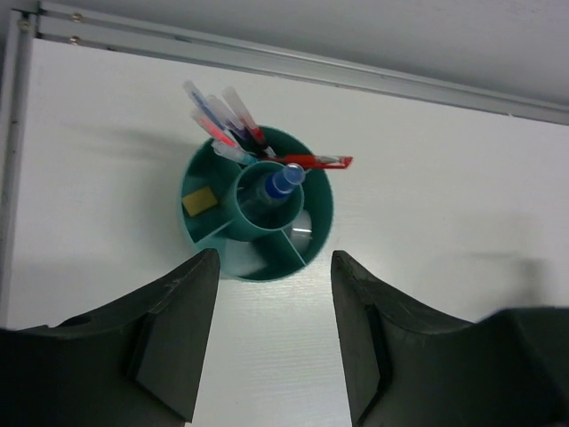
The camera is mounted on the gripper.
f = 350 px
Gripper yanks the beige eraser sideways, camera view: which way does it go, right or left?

right

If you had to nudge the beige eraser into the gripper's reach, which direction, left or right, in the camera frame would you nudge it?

right

